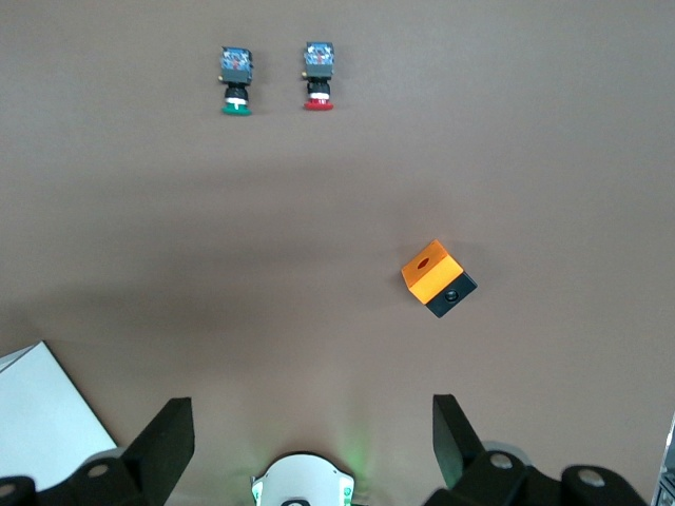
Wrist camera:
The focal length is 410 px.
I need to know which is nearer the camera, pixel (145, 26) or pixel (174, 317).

Pixel (145, 26)

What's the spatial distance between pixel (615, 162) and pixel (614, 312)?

24.4cm

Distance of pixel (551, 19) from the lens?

51.7cm

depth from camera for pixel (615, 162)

57.8cm

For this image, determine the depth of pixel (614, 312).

65.7cm

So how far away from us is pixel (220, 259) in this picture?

62.0cm

